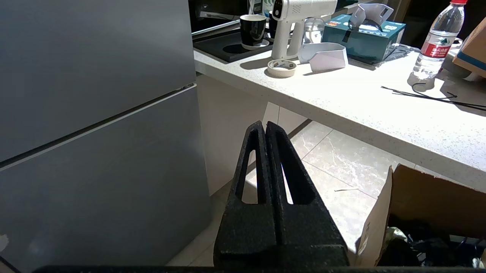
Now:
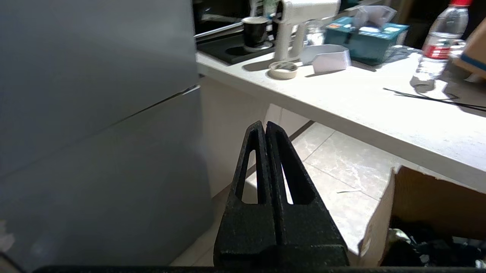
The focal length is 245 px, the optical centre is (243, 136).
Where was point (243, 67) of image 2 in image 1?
[240, 65]
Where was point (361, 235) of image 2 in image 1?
[358, 234]
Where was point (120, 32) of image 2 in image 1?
[116, 29]
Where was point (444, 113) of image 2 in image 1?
[442, 112]
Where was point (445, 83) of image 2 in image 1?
[443, 82]
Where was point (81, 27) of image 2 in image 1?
[75, 24]
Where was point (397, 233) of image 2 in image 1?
[394, 232]
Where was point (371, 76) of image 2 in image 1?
[370, 75]
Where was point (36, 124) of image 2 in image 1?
[30, 123]
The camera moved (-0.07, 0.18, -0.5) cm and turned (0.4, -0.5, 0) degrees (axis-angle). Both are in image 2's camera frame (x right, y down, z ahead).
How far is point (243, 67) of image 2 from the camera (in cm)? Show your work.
In image 1: (240, 65)
Lens distortion: small
Without the rotation = (240, 65) rotated by (-0.4, 0.5, 0) degrees = (242, 67)
Parallax in x = 242 − 243 = -1 px, too small to triangulate
Depth ≈ 72.1 cm
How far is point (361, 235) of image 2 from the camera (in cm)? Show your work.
In image 1: (358, 234)
Lens distortion: small
Without the rotation = (358, 234) rotated by (-0.4, 0.5, 0) degrees = (361, 236)
Parallax in y = 236 − 235 = 1 px, too small to triangulate
Depth ≈ 111.1 cm
